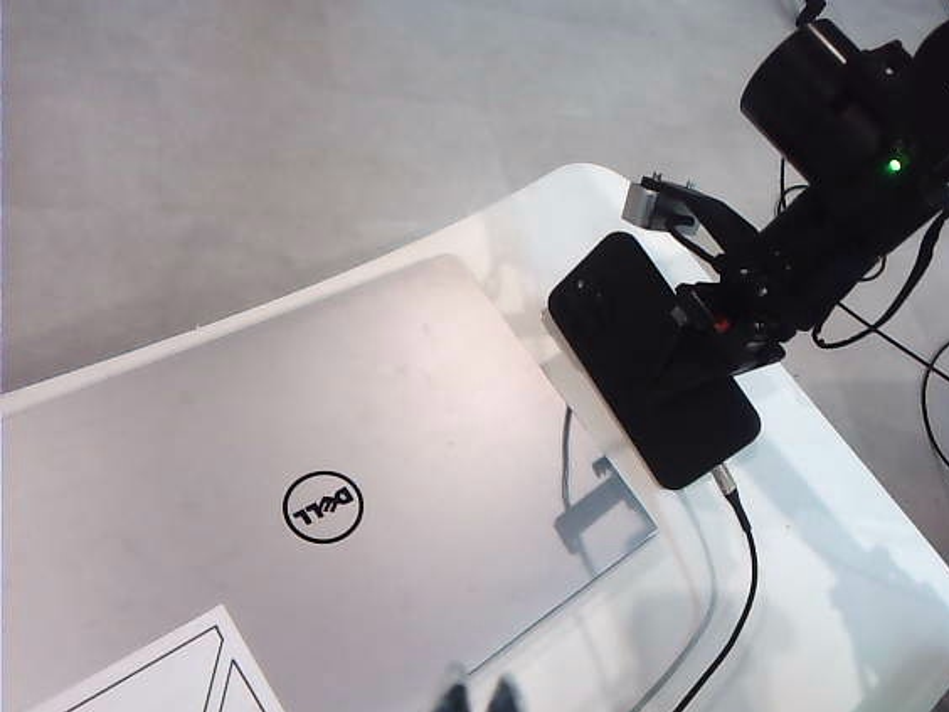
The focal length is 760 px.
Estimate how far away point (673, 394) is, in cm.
48.7
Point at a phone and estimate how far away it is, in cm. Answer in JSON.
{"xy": [648, 357], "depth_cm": 49.6}
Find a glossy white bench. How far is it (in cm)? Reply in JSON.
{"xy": [842, 623], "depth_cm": 50.1}
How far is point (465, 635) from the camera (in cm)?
39.7
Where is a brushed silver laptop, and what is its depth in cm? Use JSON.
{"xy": [339, 505], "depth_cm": 40.5}
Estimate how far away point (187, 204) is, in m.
1.28
